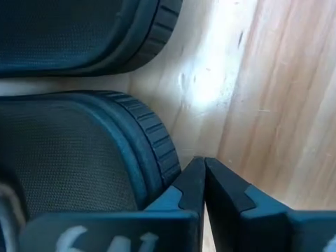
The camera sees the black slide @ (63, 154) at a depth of 10.0 cm.
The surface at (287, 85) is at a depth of 8.6 cm.
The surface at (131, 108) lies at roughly 10.0 cm from the camera.
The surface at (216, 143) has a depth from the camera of 10.3 cm.
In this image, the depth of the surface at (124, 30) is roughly 8.5 cm.
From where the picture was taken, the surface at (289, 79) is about 8.5 cm away.
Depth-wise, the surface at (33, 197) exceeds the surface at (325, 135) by 2.8 cm.
